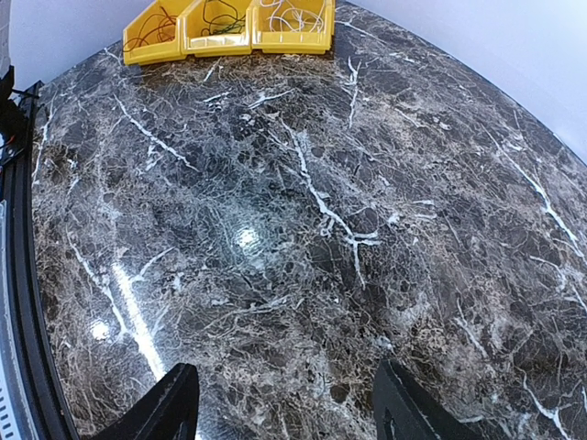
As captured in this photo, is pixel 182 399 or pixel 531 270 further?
pixel 531 270

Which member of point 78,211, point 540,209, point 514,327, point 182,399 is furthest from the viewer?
point 78,211

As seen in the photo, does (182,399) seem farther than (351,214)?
No

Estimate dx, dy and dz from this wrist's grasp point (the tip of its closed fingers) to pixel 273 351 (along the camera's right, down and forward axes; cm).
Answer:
(-1.0, 5.6, 15.1)

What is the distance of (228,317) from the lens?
262 millimetres

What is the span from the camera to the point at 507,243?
27.0cm

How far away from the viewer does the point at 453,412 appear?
201 mm

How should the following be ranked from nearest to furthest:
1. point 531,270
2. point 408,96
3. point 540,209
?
point 531,270 → point 540,209 → point 408,96

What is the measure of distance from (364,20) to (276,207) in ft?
1.50

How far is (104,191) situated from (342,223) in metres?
0.29

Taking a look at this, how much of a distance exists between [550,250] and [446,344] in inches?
6.77

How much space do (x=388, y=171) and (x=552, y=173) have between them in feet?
0.79

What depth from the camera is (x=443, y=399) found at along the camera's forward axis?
0.21 m

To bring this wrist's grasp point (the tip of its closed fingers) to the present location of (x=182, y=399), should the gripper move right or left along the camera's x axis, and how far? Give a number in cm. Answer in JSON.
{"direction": "left", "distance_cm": 3.2}

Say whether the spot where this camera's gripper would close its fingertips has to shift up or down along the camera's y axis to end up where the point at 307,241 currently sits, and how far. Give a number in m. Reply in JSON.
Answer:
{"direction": "up", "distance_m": 0.033}

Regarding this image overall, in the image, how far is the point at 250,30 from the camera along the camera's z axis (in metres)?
0.42

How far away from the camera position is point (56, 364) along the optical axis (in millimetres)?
243

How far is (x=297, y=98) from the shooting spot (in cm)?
39.9

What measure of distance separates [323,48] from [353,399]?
44.4 cm

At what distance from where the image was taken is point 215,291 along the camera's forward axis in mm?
275

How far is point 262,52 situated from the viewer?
1.545 feet

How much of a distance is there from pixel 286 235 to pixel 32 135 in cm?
53.0

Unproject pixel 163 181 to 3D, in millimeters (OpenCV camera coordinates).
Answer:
(-141, -46, 347)

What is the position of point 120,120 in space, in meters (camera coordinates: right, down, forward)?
(-0.251, -0.153, 0.419)

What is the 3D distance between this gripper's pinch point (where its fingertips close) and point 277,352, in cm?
16.1

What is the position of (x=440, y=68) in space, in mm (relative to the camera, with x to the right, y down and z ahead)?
(250, -245, 423)
